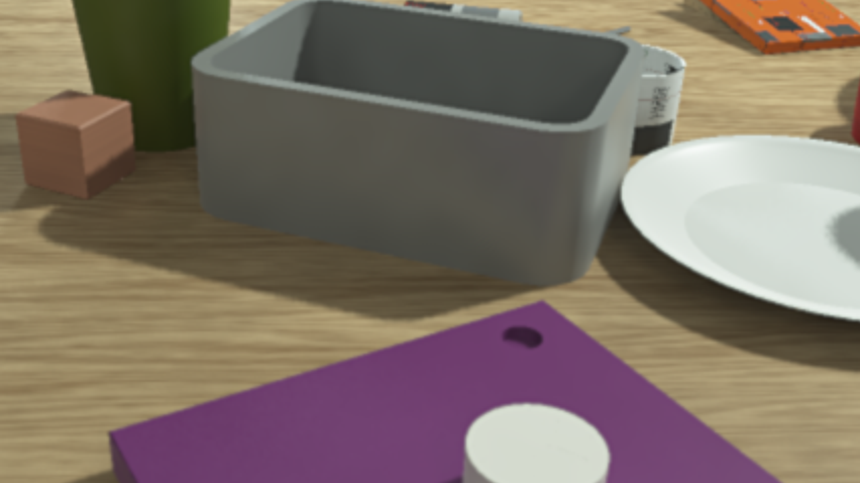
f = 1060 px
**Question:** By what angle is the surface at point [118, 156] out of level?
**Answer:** 90°

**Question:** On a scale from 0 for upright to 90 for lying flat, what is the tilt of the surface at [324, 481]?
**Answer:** 90°

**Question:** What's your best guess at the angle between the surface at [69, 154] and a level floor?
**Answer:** 90°

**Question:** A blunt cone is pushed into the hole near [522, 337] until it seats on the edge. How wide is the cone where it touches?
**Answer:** 1.2 centimeters

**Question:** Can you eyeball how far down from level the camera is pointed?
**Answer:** 28°

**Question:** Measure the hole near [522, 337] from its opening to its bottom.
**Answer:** 0.4 centimeters

